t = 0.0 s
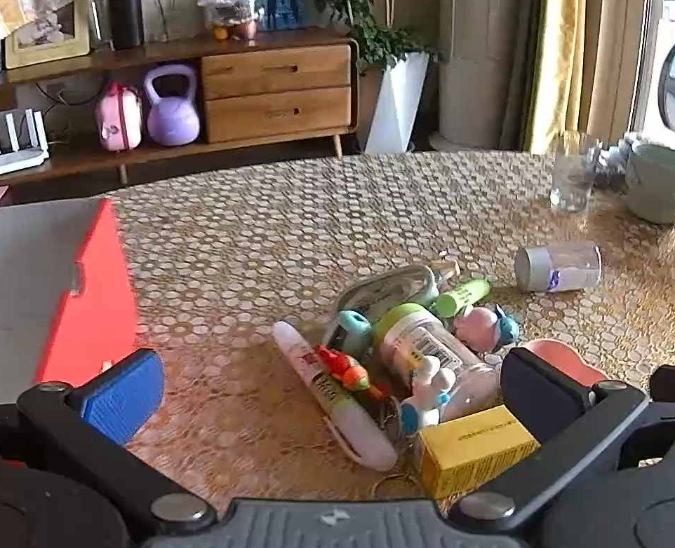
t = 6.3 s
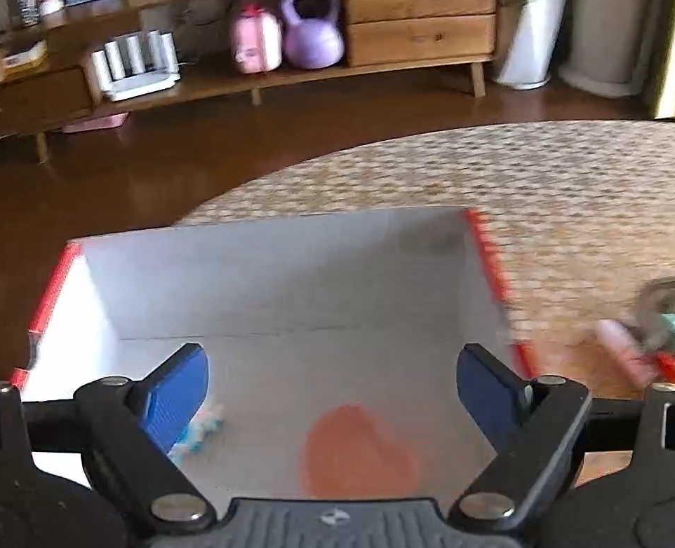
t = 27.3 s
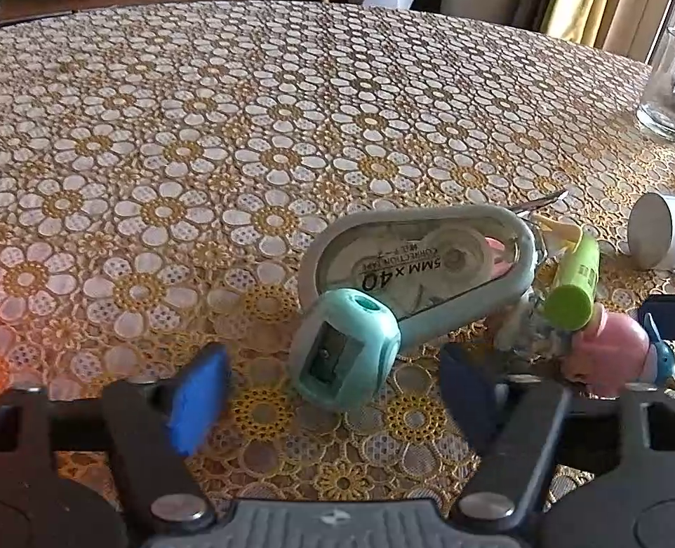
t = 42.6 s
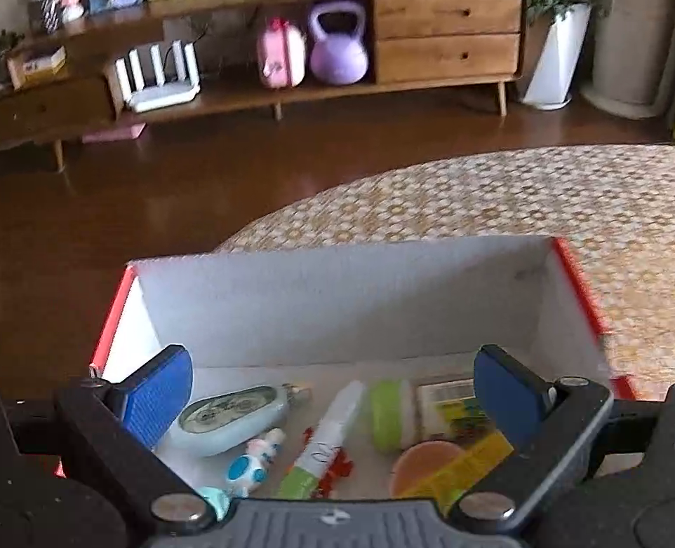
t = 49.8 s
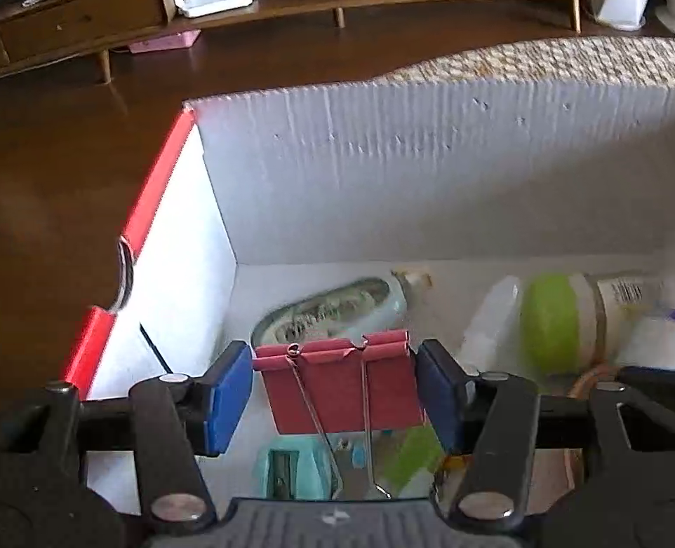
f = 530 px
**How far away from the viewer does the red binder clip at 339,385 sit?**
Approximately 6.3 in.

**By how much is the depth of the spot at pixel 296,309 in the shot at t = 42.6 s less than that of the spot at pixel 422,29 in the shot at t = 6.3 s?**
46.6 in.

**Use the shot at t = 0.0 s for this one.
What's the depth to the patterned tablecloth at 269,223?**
Approximately 20.6 in.

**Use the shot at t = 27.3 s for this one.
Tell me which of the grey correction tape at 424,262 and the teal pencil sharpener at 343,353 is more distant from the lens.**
The grey correction tape.

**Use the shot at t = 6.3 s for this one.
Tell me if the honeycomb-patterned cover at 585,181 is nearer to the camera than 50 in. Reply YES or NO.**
YES.

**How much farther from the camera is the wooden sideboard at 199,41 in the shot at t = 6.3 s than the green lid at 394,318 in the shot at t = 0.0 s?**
54.9 in.

